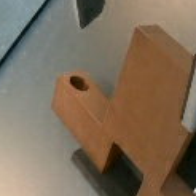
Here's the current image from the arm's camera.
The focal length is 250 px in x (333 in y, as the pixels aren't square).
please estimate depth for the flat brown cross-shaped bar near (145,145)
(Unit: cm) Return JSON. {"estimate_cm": 18.1}
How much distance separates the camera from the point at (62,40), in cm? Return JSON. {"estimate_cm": 30.3}
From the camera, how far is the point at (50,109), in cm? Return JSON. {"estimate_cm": 28.4}
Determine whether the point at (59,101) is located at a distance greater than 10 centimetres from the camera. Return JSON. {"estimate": true}
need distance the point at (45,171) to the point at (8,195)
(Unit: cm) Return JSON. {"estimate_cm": 4.5}
